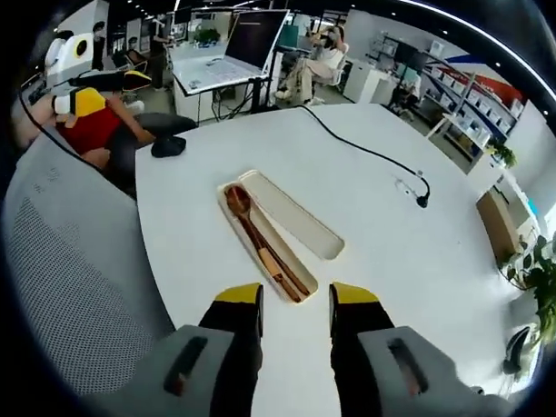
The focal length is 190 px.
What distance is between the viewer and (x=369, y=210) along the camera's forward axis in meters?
0.377

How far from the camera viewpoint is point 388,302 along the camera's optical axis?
0.258 m

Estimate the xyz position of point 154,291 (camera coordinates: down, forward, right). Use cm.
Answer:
(14.2, 25.5, -21.1)

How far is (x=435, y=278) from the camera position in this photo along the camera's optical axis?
0.285 m

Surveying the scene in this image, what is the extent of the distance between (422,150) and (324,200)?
0.625 metres

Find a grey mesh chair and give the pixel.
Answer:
[64,260]

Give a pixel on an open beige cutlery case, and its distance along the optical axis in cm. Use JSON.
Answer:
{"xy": [243, 227], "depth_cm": 31.9}

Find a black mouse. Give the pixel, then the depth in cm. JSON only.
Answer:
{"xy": [170, 145], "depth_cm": 40.2}

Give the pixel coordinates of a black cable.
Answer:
(367, 150)

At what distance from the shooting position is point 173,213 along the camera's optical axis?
1.053 ft

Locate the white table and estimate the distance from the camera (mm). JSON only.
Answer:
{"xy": [373, 223], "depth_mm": 356}

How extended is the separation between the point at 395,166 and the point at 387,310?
1.409 feet

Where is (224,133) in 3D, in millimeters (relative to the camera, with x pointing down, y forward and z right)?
(-206, 488, -150)

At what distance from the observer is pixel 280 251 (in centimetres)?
29.9

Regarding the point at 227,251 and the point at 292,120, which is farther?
the point at 292,120

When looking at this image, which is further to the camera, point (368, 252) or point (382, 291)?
point (368, 252)

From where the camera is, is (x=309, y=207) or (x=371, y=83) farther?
(x=371, y=83)

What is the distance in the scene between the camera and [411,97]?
2985 millimetres

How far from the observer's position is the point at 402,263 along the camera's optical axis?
0.306m

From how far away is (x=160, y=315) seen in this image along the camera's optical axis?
0.753 ft

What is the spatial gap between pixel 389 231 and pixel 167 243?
1.387 feet

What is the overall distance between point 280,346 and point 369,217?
296 mm

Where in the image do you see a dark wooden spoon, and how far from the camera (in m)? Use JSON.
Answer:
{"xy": [238, 202], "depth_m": 0.327}
